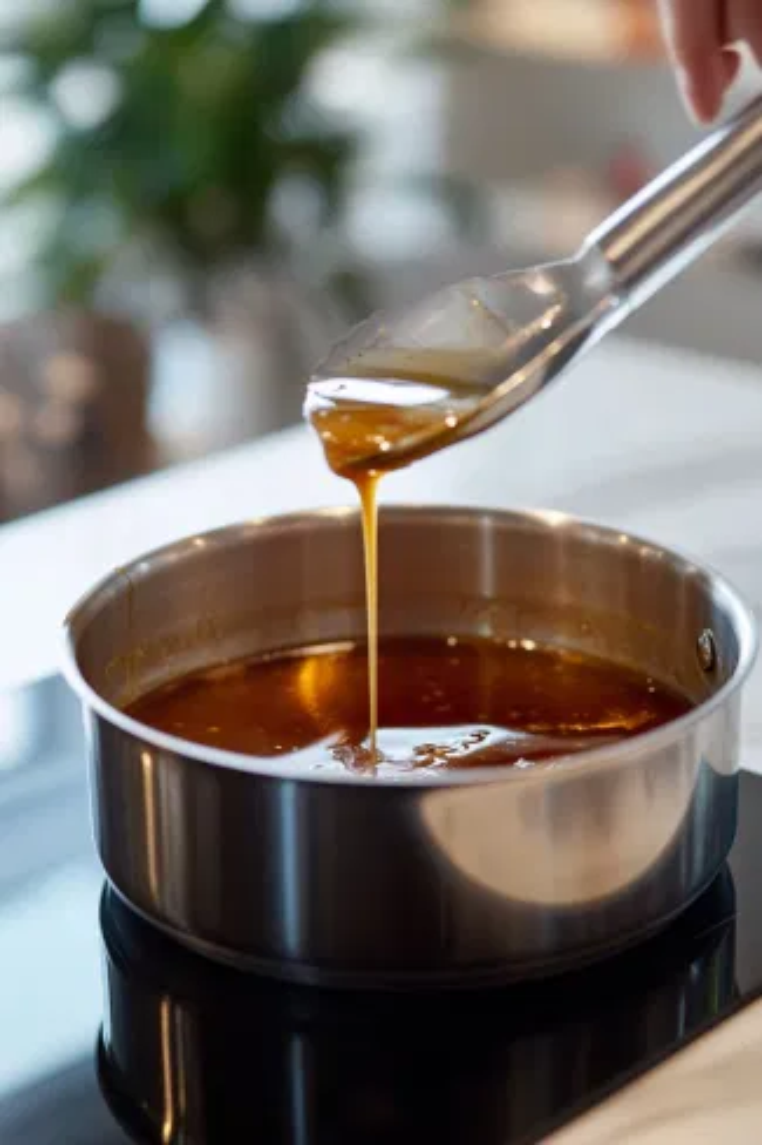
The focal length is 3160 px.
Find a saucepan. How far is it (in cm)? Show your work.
Location: (413, 827)
Endpoints: (90, 756), (737, 751)
Size in the image = √((737 - 90)² + (756 - 751)²) = 647 px
Physical size ≈ 17.1 cm
Depth = focal length · physical size / size in the image = 3160 · 17.1 / 647 = 83.5 cm
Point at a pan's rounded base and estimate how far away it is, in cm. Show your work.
Location: (423, 974)
Endpoints: (104, 904), (713, 881)
Size in the image = √((713 - 104)² + (904 - 881)²) = 609 px
Physical size ≈ 16.0 cm
Depth = focal length · physical size / size in the image = 3160 · 16.0 / 609 = 83.0 cm
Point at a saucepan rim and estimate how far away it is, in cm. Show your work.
Location: (413, 777)
Endpoints: (62, 660), (756, 651)
Size in the image = √((756 - 62)² + (660 - 651)²) = 694 px
Physical size ≈ 19.3 cm
Depth = focal length · physical size / size in the image = 3160 · 19.3 / 694 = 87.9 cm
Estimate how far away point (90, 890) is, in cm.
89.5
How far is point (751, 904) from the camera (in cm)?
87.9
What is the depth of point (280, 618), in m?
1.000
